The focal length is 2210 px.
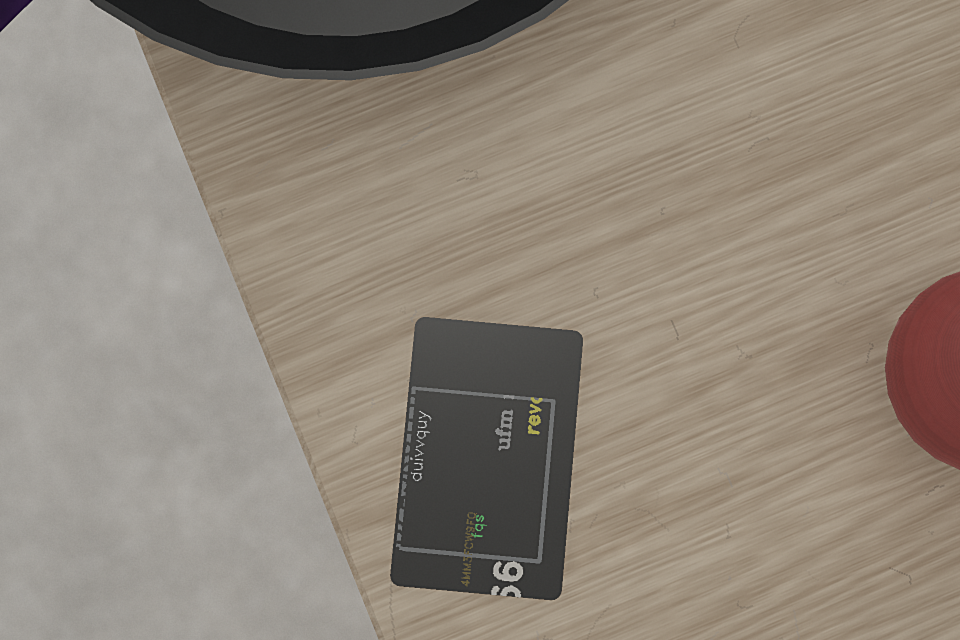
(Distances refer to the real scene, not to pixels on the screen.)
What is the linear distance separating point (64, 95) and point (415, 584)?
1.01 metres

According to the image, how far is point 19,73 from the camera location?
1.63m

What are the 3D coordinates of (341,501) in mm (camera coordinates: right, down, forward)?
(-44, 57, 696)

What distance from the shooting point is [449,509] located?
2.280ft

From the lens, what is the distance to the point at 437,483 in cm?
69.7

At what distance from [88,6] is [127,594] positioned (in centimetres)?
43.5

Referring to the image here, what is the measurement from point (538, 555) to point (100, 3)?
218 mm

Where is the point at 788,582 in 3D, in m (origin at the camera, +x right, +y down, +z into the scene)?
(0.097, 0.082, 0.692)

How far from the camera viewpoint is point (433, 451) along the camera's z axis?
69.8 centimetres

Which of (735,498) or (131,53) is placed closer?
(735,498)

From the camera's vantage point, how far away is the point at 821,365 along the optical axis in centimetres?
70.4

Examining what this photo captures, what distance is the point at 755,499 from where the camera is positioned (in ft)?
2.29

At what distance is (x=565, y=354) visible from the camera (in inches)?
27.71

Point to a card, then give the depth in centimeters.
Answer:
(487, 458), 69.8 centimeters

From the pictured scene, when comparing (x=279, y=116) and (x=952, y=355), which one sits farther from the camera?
(x=279, y=116)

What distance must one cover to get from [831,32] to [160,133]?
37.92 inches

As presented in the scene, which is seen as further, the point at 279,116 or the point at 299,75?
the point at 279,116

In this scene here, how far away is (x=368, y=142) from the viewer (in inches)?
28.23
